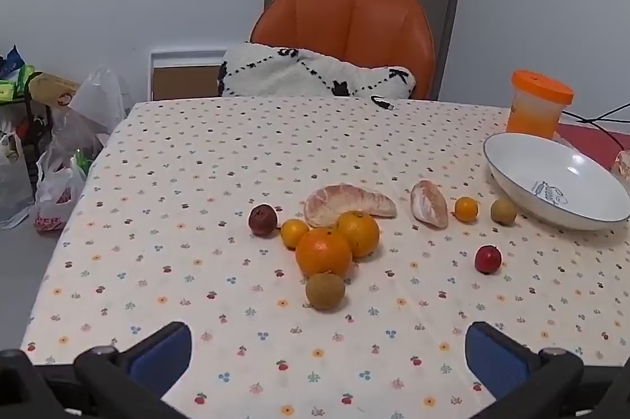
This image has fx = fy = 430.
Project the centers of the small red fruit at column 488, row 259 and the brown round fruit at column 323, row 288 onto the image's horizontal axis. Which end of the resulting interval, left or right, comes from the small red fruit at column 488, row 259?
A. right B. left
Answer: A
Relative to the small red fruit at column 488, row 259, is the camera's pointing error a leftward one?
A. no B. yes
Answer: B
